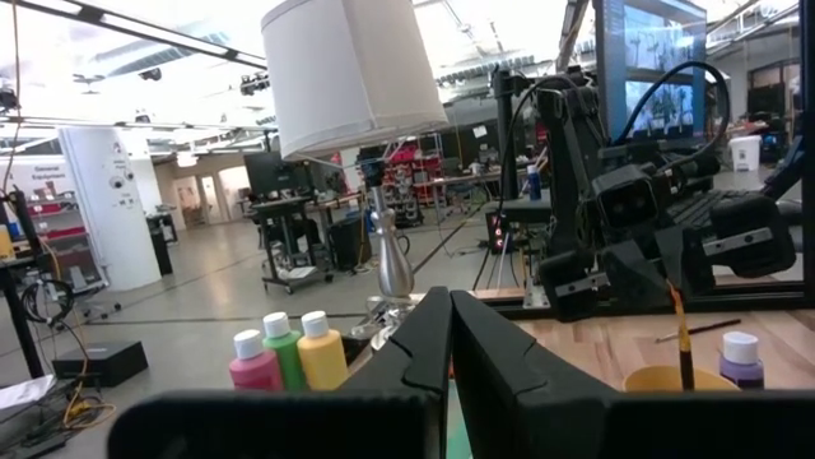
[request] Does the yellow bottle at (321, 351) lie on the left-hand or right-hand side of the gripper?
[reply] Left
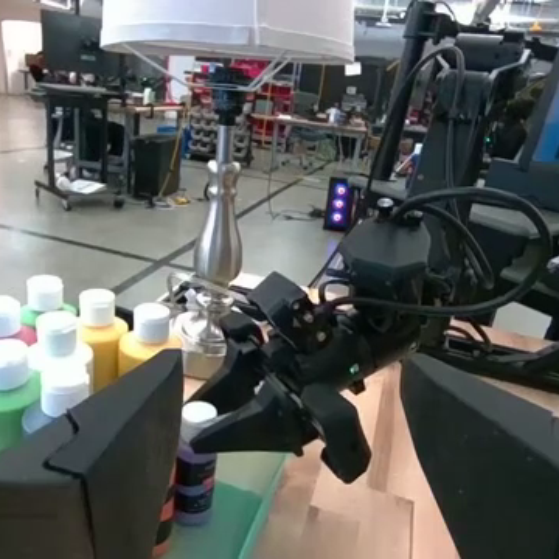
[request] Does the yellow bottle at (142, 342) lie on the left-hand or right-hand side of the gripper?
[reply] Left
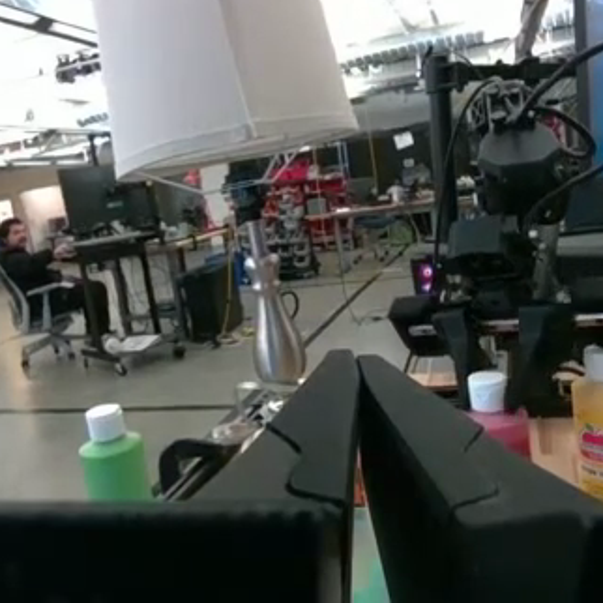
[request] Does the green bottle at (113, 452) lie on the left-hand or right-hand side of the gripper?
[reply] Left
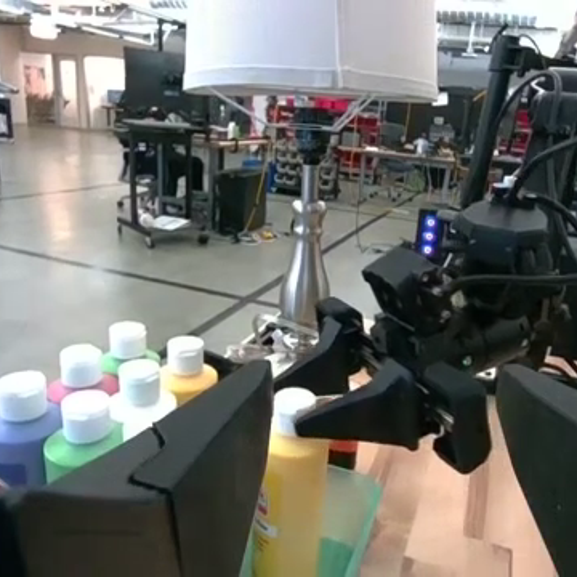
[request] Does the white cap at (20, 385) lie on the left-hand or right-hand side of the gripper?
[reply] Left
